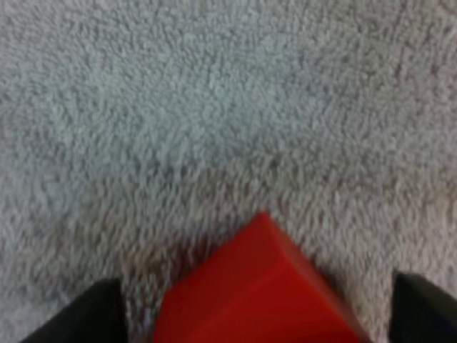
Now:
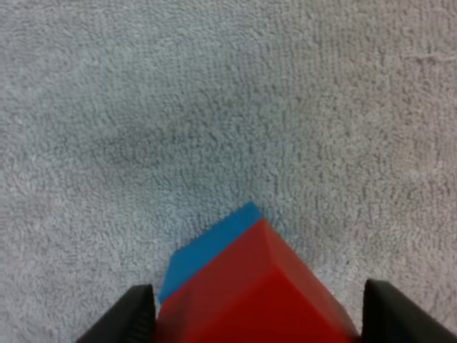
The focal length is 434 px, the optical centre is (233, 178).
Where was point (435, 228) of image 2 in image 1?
out of view
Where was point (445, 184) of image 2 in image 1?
out of view
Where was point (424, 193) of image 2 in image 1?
out of view
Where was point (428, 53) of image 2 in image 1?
out of view
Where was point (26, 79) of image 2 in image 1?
out of view
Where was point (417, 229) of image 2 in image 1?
out of view
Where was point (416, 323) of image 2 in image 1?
on the gripper
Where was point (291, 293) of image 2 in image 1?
on the gripper
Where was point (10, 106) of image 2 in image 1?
out of view
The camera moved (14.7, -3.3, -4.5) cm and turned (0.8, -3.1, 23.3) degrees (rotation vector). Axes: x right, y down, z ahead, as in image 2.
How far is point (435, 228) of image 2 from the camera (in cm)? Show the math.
In image 1: out of view, so can't triangulate
Depth by eye ≈ 18.2 cm
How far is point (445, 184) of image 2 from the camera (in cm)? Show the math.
In image 1: out of view, so can't triangulate
Depth by eye ≈ 17.8 cm
